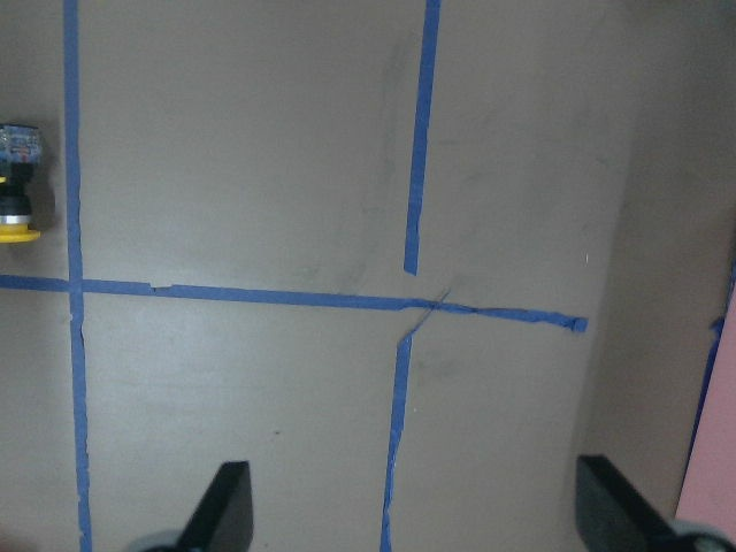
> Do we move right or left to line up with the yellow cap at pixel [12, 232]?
left
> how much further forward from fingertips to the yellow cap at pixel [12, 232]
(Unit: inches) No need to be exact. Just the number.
8
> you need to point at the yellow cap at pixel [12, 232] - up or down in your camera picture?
up
